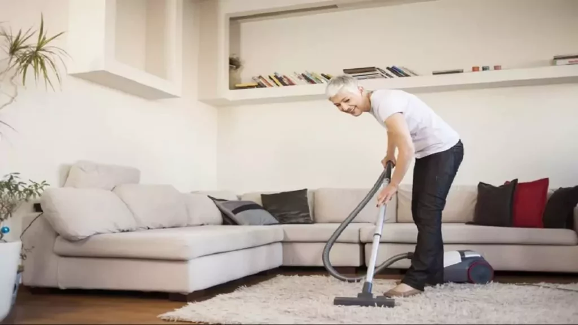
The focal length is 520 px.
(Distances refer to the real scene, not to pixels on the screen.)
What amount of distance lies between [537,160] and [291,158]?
2.33 m

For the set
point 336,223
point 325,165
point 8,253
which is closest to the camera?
point 8,253

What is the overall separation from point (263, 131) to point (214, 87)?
27.2 inches

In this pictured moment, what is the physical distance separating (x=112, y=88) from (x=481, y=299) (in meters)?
3.07

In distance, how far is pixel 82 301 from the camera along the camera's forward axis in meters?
2.81

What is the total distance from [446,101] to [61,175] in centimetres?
344

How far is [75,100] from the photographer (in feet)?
12.2

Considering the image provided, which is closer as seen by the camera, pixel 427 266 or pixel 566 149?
pixel 427 266

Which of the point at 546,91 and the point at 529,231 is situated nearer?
the point at 529,231

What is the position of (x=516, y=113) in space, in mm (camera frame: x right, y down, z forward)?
(2094, -454, 4793)

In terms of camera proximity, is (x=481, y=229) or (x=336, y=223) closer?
(x=481, y=229)

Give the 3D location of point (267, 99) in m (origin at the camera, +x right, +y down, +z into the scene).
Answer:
(-0.22, -0.65, 5.36)

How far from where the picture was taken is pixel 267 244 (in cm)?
378

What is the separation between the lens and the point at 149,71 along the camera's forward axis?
466 cm

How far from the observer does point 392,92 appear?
105 inches

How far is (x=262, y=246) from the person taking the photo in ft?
12.1

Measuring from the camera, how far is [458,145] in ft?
9.40

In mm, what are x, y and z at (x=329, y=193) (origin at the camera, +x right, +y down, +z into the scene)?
(367, 280, 4746)

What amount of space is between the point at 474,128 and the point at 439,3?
1.30 metres

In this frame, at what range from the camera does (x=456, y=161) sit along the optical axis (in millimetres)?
2836

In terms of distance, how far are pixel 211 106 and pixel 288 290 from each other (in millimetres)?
3035

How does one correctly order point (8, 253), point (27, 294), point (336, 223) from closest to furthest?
point (8, 253)
point (27, 294)
point (336, 223)

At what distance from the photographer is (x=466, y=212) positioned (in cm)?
436
